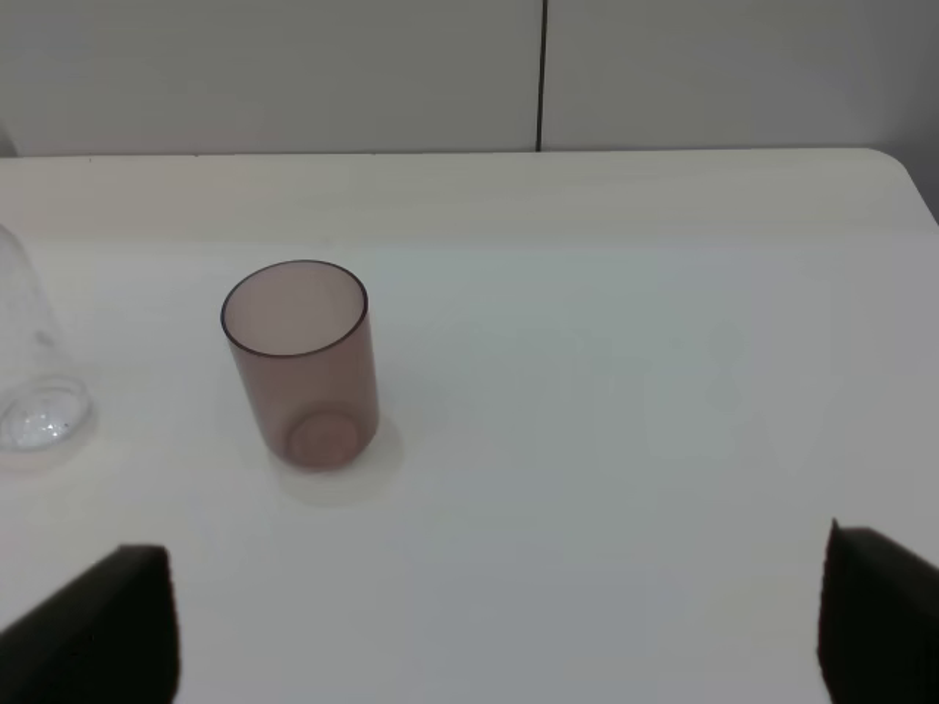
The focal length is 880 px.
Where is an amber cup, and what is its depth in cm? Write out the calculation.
Position in the image: (295, 321)
Edge pixels: (290, 261), (309, 467)
Size in the image = sqrt((309 - 290)**2 + (467 - 261)**2) = 207 px
Real size ~ 10.3 cm
Depth = focal length * real size / size in the image = 880 * 10.3 / 207 = 43.8 cm
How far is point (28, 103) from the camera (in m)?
0.66
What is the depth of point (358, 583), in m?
0.41
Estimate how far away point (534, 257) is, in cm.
57.0
